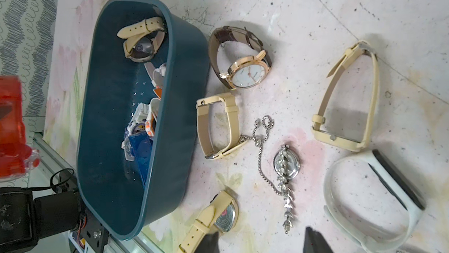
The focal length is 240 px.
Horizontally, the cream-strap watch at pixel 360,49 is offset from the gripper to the right.
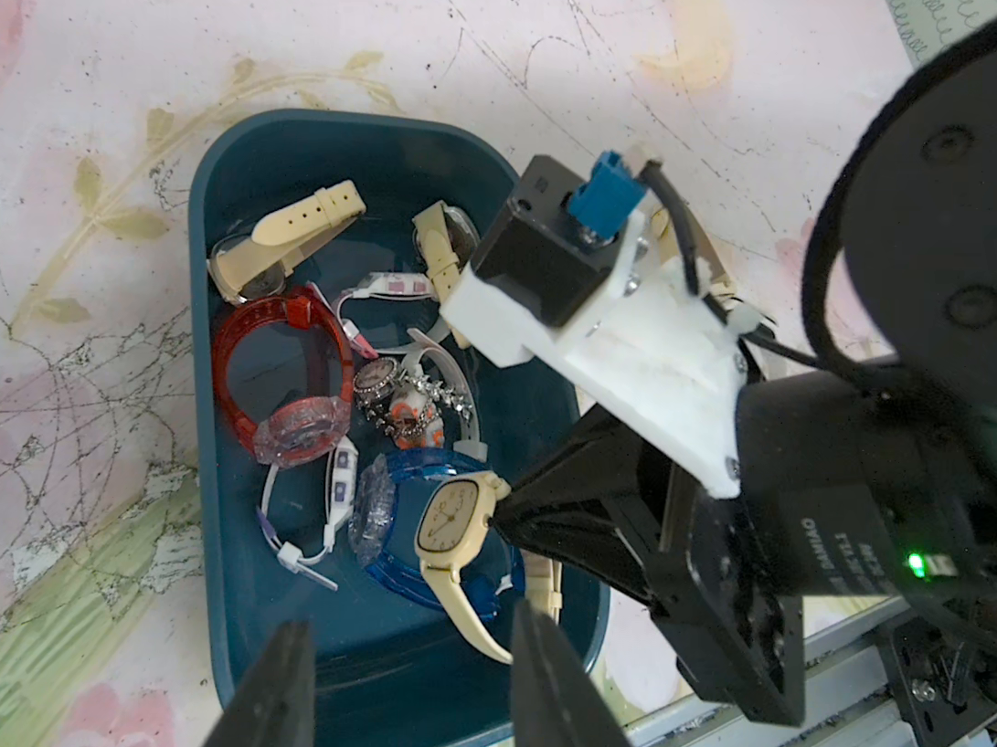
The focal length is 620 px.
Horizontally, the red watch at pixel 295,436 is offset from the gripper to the left.
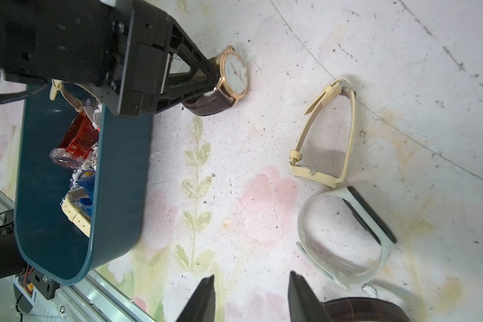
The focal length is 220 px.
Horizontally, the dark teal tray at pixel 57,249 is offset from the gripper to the left.
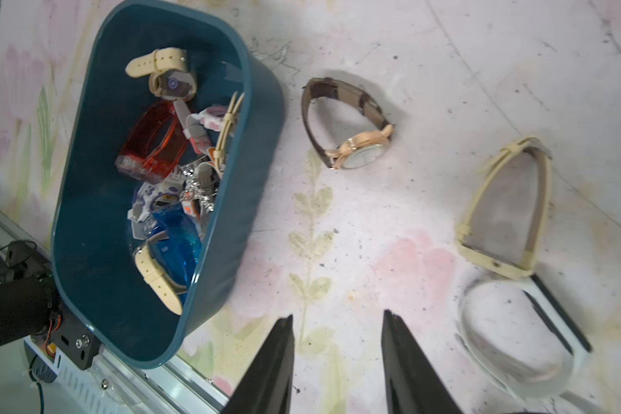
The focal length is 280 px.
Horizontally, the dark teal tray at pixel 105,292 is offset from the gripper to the left.
